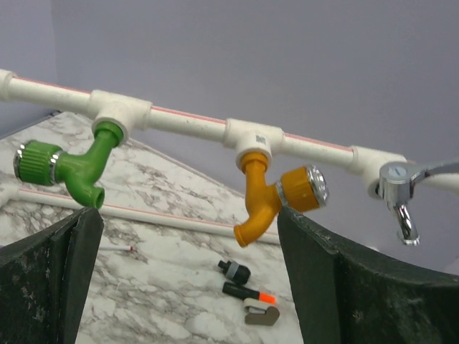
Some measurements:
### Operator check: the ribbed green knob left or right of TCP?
left

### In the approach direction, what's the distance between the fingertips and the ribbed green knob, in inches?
approx. 3.7 inches

